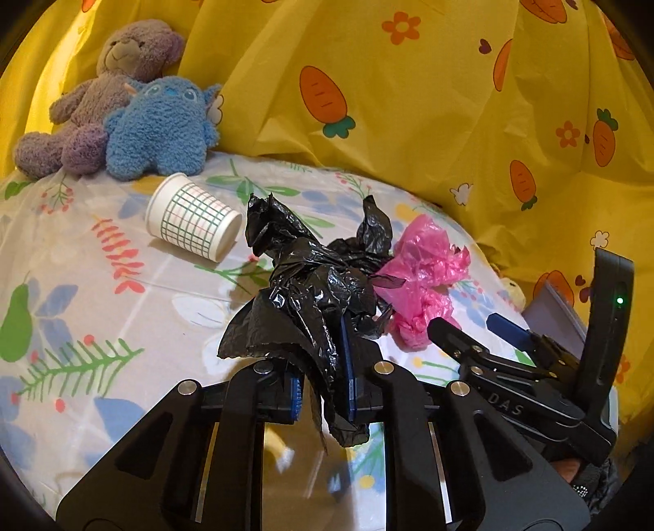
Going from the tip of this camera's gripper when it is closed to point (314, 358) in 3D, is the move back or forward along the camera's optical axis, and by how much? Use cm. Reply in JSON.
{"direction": "back", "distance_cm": 4.5}

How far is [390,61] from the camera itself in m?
0.347

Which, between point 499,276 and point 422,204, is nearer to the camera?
point 422,204

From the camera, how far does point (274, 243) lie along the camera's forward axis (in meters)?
0.160

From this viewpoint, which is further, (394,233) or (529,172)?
(529,172)

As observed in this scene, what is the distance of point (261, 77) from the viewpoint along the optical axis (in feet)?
0.970

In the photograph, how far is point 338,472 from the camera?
11.5 cm

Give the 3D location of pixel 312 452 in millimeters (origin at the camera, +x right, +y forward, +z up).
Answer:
(-7, 123, -122)

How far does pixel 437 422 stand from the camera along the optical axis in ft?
0.212

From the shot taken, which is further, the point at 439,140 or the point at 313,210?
the point at 439,140

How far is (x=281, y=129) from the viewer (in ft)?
1.302

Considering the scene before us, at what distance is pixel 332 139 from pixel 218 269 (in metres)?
0.381

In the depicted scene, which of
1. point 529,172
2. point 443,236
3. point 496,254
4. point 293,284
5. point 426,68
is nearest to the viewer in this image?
point 293,284

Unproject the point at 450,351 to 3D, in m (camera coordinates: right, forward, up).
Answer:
(0.080, 0.135, -0.058)

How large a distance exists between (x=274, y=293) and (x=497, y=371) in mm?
124

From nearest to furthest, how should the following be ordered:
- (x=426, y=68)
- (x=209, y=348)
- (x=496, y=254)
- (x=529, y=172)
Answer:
(x=209, y=348) < (x=426, y=68) < (x=529, y=172) < (x=496, y=254)

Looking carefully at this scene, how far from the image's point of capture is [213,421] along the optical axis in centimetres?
6.3

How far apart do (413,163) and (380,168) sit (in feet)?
0.229

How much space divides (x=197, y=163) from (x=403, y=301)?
1.088 feet

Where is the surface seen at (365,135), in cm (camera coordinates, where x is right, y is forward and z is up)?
(8.4, 45.7, 25.4)

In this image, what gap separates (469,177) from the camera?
433mm

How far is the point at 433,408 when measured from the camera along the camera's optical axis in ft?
0.210

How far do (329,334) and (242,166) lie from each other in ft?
1.208

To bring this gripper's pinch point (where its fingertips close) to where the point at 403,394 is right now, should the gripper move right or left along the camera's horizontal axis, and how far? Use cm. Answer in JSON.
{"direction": "right", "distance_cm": 2.4}

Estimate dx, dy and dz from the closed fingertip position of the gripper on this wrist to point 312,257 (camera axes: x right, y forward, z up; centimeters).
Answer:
(-0.6, 0.8, 3.6)

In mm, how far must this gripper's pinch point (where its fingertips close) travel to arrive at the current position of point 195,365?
97

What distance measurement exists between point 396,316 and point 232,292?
0.148 meters
